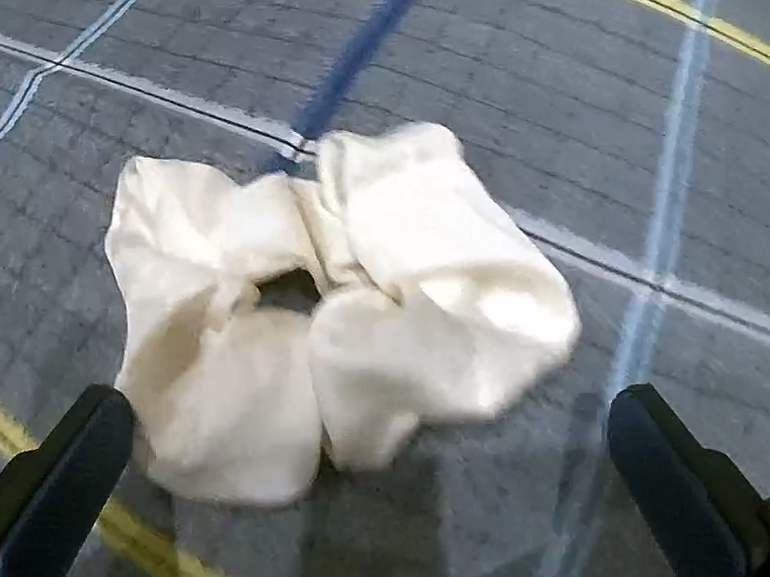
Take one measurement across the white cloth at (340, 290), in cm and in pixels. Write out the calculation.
True size ≈ 6.9 cm
Opposite edges: (323, 140), (361, 469)
Size in pixels = √((361 - 323)² + (469 - 140)²) = 331 px
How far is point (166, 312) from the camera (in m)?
0.10
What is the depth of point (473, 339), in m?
0.10
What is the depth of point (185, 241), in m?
0.11
